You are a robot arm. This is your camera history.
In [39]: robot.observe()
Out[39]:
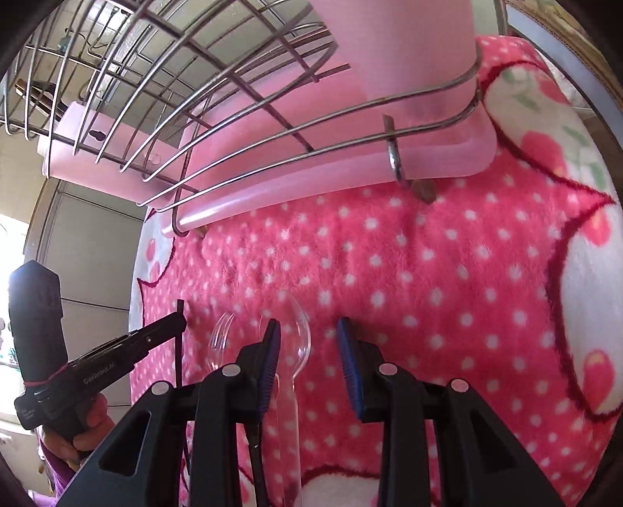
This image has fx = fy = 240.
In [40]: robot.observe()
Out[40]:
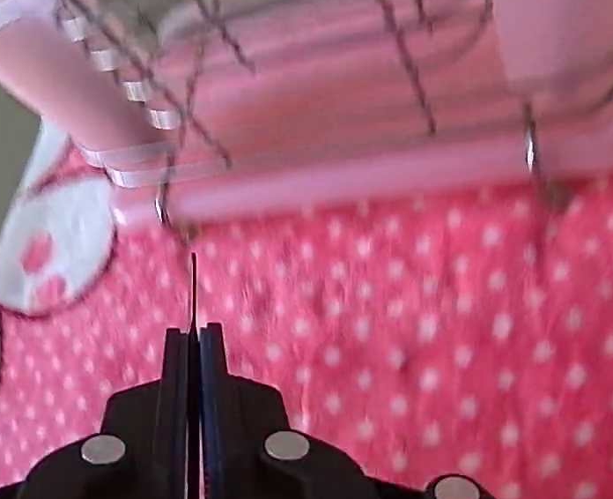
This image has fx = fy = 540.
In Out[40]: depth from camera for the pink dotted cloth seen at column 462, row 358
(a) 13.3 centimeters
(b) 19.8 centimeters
(b) 19.8 centimeters
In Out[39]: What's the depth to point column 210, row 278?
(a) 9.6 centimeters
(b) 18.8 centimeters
(b) 18.8 centimeters
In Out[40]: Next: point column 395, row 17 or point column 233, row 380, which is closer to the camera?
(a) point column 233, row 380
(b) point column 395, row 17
(a) point column 233, row 380
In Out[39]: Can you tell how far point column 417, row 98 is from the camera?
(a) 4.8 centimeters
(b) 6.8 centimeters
(b) 6.8 centimeters
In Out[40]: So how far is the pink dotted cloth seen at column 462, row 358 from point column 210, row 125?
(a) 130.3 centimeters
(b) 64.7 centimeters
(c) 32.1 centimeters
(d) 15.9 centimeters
(d) 15.9 centimeters
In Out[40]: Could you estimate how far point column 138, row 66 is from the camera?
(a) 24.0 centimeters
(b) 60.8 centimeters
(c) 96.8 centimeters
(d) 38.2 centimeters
(a) 24.0 centimeters
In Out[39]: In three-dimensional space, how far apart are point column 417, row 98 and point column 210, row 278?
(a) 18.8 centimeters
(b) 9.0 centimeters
(a) 18.8 centimeters
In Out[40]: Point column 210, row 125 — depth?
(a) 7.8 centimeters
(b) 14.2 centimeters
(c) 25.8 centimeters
(c) 25.8 centimeters
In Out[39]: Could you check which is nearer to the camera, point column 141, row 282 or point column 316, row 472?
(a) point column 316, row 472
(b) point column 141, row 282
(a) point column 316, row 472
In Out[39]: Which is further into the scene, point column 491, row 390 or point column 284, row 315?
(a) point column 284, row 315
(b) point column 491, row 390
(a) point column 284, row 315
